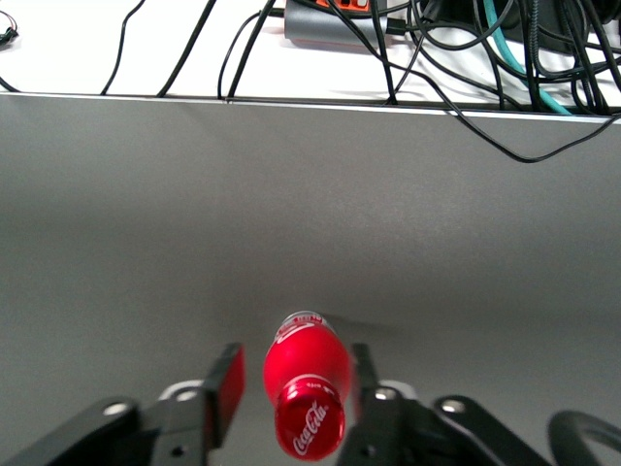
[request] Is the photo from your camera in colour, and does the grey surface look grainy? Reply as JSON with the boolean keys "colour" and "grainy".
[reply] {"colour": true, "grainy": true}
[request] What's the depth to the spot at (385, 319)? (Unit: cm)
[reply] 32.3cm
[request] Taking depth into account, what's the distance between the spot at (385, 319) and the spot at (53, 18)? (Unit: cm)
[reply] 41.8cm
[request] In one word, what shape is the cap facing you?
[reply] Round
[request] Determine whether the spot at (53, 18) or the red coke bottle @ (308, 374) is closer to the camera.
[reply] the red coke bottle @ (308, 374)
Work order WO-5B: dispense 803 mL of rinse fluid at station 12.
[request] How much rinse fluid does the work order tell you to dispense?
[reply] The work order says to dispense 803 mL of rinse fluid.
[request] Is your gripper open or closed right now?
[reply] My gripper is open, with its two fingers apart.
